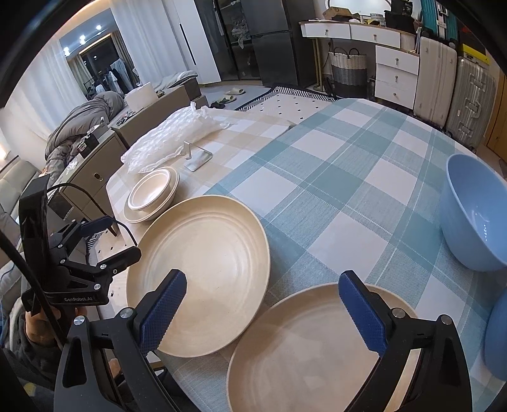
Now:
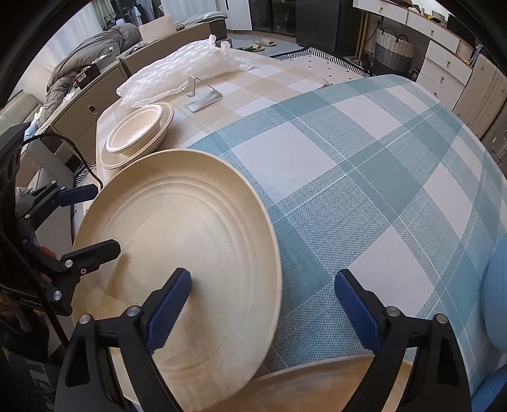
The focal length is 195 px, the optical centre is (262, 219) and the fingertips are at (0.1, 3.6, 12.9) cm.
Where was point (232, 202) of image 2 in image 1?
[239, 221]
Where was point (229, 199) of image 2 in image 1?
[237, 219]
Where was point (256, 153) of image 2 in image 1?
[246, 192]
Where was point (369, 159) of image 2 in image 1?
[320, 175]
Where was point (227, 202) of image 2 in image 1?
[236, 221]
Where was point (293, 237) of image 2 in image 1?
[277, 233]
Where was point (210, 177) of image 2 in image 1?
[223, 209]
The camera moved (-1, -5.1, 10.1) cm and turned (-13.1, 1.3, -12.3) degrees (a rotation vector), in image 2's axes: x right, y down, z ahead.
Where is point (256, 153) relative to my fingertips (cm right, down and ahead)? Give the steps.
In image 1: (246, 192)
Lens distortion: too large to triangulate
Depth ≈ 19.2 cm
Right of the camera ≈ -0.6 cm
Down from the camera ≈ -6.8 cm
From the fingertips = (right, down, depth) - fingertips = (-0.6, -6.8, 19.2) - (0.1, 3.6, 12.9) = (-0.7, -10.4, 6.3) cm
Between the fingers? no
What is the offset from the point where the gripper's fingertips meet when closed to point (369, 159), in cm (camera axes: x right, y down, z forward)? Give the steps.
In image 1: (320, 175)
Lens distortion: too large to triangulate
Depth ≈ 18.1 cm
Right of the camera ≈ 11.6 cm
Down from the camera ≈ -6.4 cm
From the fingertips = (right, down, depth) - fingertips = (11.6, -6.4, 18.1) - (0.1, 3.6, 12.9) = (11.5, -10.0, 5.2) cm
Between the fingers? no
